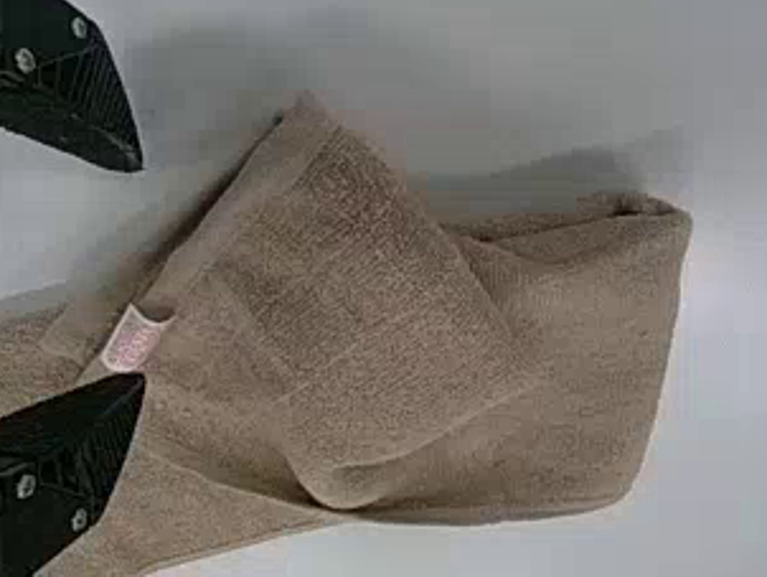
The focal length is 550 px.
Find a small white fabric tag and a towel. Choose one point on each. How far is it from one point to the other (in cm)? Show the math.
Small white fabric tag: pixel (138, 331), depth ~ 21.0 cm
Towel: pixel (402, 364), depth ~ 20.8 cm
Offset across the image ~ 10.1 cm
Depth offset = 21.0 - 20.8 = 0.2 cm
Distance = sqrt(offset across the image**2 + depth offset**2) = sqrt(10.1**2 + 0.2**2) = 10.1 cm
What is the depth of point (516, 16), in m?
0.194
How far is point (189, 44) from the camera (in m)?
0.183
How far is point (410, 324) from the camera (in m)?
0.199
